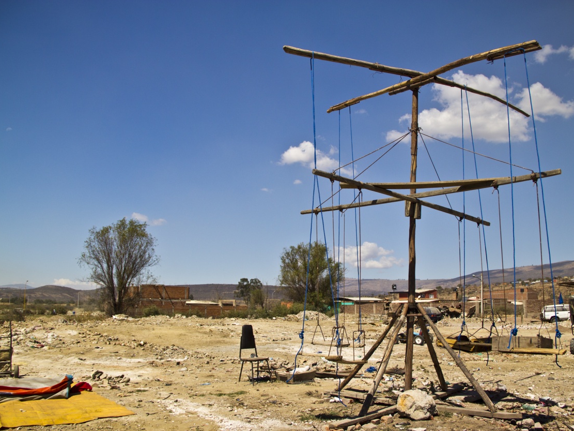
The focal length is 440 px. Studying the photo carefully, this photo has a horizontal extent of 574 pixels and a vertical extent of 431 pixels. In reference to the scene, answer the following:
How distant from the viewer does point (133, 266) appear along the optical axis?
37.8m

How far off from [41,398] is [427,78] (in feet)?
32.7

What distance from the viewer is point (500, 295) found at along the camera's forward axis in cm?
5259

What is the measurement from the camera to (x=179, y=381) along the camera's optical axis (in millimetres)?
12021

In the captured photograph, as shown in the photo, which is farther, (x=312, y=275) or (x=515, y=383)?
(x=312, y=275)

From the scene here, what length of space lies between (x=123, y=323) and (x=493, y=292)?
4587cm

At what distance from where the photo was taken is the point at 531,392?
9.31 m

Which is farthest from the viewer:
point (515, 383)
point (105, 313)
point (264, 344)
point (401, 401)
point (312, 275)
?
point (312, 275)

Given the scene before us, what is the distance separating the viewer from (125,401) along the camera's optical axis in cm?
943

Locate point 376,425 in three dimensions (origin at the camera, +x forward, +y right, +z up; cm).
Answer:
(686, 139, -327)

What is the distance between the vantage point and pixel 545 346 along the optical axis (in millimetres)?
14142

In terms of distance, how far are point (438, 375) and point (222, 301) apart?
47130mm

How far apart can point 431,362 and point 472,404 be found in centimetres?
686

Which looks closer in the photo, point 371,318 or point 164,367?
point 164,367

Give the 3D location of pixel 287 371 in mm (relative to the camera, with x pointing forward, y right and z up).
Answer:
(11788, 16, -4150)

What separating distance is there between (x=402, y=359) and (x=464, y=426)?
9001 mm

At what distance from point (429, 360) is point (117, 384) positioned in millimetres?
9846

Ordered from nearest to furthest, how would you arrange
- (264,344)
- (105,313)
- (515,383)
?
(515,383) < (264,344) < (105,313)

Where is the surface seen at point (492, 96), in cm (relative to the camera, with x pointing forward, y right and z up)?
(926, 432, 250)

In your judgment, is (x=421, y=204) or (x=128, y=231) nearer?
(x=421, y=204)

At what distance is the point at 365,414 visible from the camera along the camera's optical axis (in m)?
7.05

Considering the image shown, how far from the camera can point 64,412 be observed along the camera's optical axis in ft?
26.9

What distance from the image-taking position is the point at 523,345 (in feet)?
49.1
